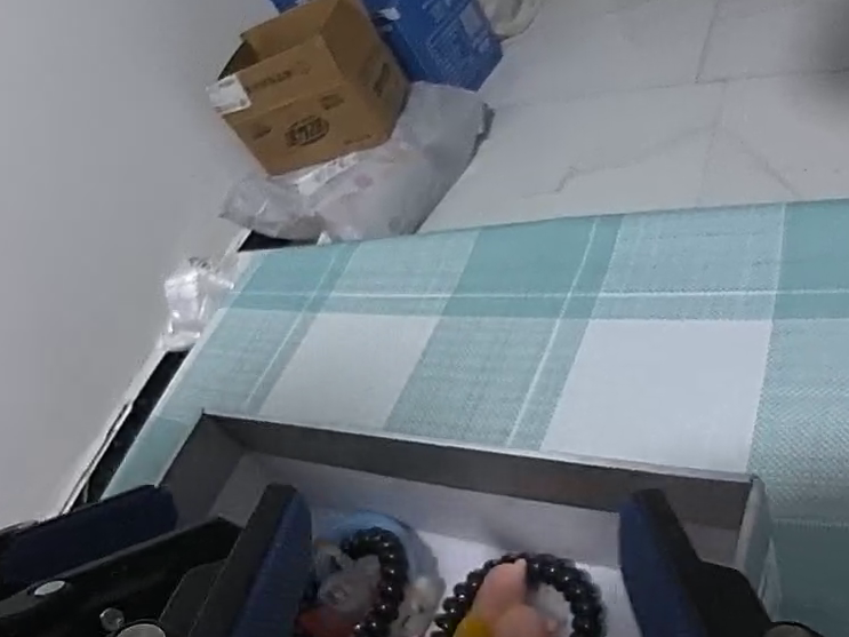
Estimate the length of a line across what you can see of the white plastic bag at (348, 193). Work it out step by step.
Physical size ≈ 43.3 cm
Endpoints: (273, 236), (488, 115)
Apparent size = √((488 - 273)² + (236 - 115)²) = 247 px
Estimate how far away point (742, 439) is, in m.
0.201
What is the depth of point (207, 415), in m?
0.226
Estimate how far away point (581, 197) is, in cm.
102.1
